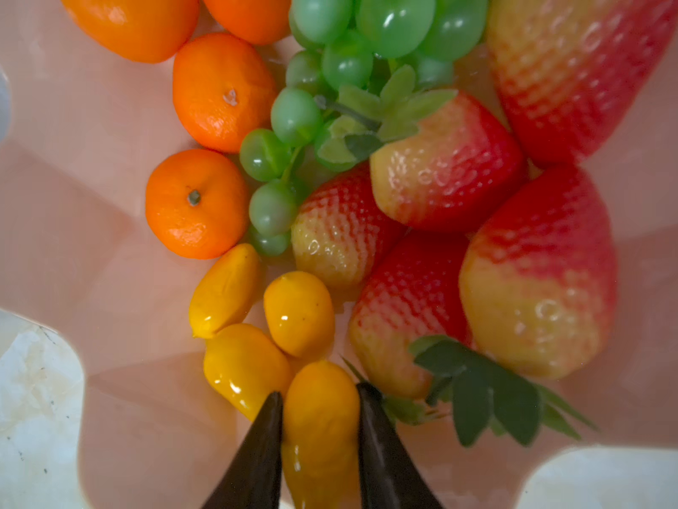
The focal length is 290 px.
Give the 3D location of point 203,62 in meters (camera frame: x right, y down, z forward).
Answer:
(-0.052, -0.069, 0.104)

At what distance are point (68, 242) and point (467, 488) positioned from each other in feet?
0.55

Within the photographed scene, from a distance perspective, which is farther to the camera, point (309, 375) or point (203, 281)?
point (203, 281)

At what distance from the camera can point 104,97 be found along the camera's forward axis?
0.12 m

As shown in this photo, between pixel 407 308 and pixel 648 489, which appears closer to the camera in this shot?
pixel 407 308

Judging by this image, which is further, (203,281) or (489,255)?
(203,281)

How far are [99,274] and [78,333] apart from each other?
2.3 centimetres

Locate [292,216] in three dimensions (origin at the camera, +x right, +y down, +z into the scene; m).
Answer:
(-0.019, -0.014, 0.111)

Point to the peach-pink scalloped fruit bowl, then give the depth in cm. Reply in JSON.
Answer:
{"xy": [55, 197], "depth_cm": 10.9}

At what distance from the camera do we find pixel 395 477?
6.6 centimetres

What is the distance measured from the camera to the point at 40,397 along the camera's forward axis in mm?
169

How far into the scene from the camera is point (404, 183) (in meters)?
0.09

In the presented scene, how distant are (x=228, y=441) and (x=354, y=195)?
0.10 meters

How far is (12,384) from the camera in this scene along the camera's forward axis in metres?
0.17

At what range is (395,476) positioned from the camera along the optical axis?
0.218 ft

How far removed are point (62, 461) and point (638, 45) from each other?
312mm

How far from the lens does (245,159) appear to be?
110 millimetres

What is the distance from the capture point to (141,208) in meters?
0.13
